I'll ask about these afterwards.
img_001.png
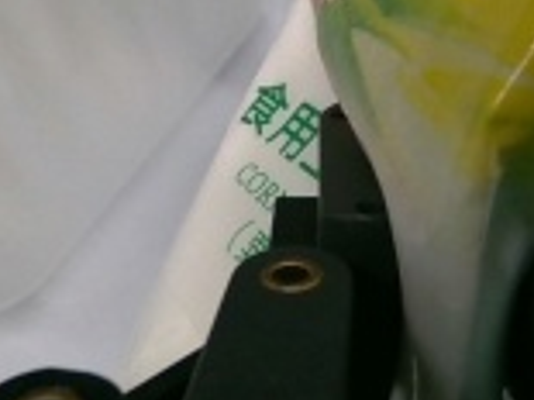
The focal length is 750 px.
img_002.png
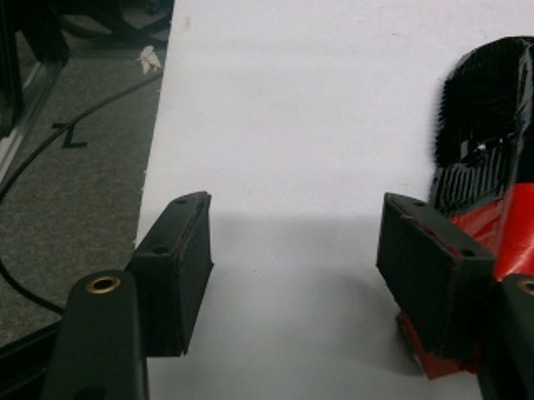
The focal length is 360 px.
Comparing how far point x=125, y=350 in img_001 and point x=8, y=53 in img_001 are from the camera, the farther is point x=125, y=350 in img_001.
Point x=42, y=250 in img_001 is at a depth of 19 cm.
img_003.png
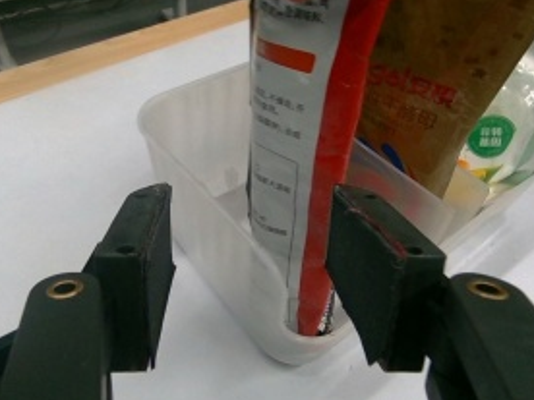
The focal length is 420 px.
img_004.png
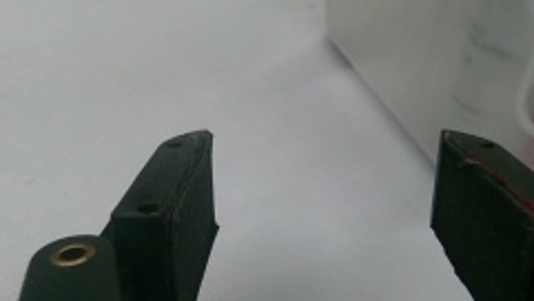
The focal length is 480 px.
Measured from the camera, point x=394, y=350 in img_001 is 8 cm away.
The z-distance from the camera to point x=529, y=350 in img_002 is 5 cm.
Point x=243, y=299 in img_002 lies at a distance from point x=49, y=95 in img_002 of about 132 cm.
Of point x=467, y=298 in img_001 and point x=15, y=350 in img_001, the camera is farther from point x=15, y=350 in img_001.
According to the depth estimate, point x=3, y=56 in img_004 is 23 cm from the camera.
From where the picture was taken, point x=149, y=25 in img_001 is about 17 cm away.
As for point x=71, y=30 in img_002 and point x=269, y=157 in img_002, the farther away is point x=71, y=30 in img_002.
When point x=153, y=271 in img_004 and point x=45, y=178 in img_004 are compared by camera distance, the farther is point x=45, y=178 in img_004.
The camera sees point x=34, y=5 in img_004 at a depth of 25 cm.
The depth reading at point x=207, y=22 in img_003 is 51 cm.
